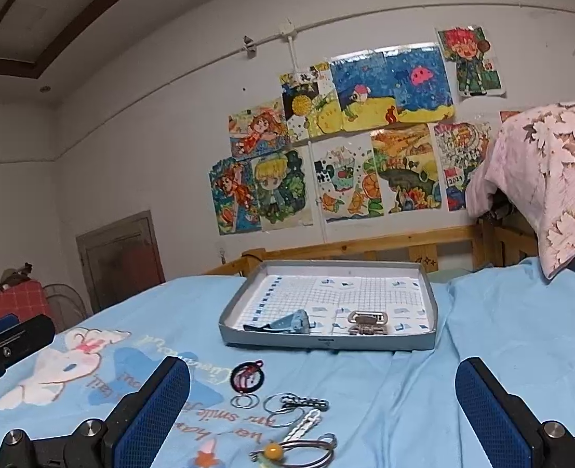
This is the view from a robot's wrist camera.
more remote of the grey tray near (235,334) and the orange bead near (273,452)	The grey tray.
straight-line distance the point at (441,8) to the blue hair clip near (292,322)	1523 millimeters.
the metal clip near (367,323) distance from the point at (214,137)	1388 millimeters.
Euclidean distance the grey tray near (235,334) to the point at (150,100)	1761 millimeters.
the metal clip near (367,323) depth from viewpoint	452 millimeters.
